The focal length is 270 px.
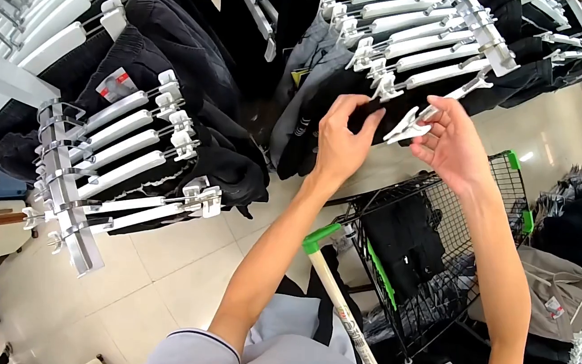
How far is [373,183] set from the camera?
1540mm

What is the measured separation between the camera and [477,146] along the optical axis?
0.26 metres

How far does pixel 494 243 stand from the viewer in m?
0.26

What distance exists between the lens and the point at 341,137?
364 mm

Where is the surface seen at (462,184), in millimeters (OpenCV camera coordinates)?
(210, 0, 289)

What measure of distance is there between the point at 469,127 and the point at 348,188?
1.25 metres

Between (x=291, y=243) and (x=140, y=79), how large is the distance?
1.068 ft

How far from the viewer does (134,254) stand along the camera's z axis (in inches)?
51.52

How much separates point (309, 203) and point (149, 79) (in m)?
0.29

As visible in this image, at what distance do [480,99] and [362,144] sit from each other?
2.034 feet

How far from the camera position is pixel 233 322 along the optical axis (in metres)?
0.32

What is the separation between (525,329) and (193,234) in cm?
150.6

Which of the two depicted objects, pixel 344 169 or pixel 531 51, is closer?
pixel 344 169

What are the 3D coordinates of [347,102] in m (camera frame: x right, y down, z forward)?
(0.077, -0.113, 0.370)

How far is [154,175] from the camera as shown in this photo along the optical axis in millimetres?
376

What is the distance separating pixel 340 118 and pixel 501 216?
0.25 meters

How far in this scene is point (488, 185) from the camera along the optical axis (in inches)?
10.16

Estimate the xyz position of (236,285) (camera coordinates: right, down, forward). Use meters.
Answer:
(-0.084, 0.150, 0.376)

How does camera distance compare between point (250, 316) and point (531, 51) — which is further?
point (531, 51)

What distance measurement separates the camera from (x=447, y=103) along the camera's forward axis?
276 mm
